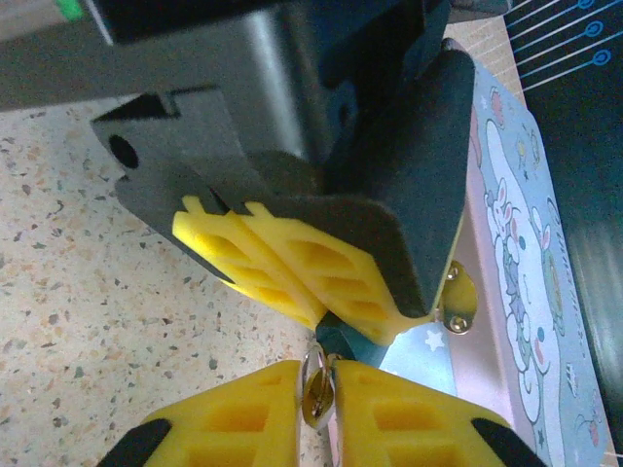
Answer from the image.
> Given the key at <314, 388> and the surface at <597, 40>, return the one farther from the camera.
The surface at <597, 40>
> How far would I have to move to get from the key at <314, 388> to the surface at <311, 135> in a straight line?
67 millimeters
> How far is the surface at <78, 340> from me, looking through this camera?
107 millimeters
